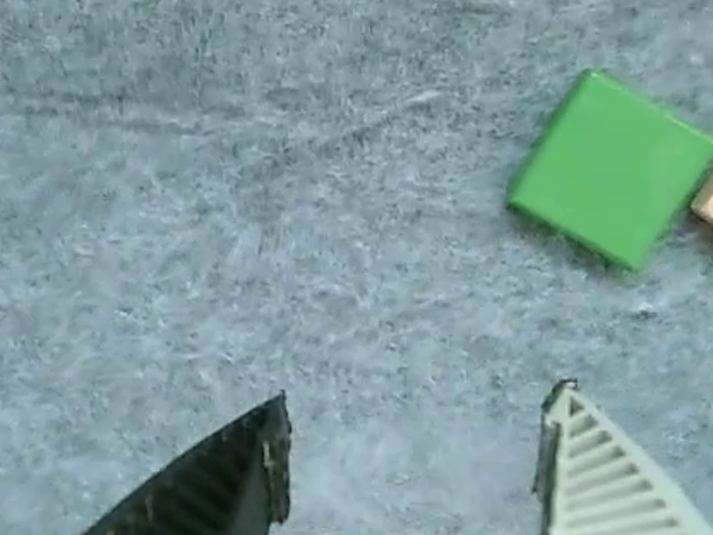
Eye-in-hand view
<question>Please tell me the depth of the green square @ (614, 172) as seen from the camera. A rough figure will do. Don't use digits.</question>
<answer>one hundred eighty-one millimetres</answer>
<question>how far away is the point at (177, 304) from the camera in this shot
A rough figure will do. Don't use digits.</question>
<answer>two hundred two millimetres</answer>
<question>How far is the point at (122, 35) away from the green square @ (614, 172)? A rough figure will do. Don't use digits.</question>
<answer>one hundred twenty-one millimetres</answer>
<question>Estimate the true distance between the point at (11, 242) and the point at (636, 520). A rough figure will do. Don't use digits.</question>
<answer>one hundred sixty-nine millimetres</answer>
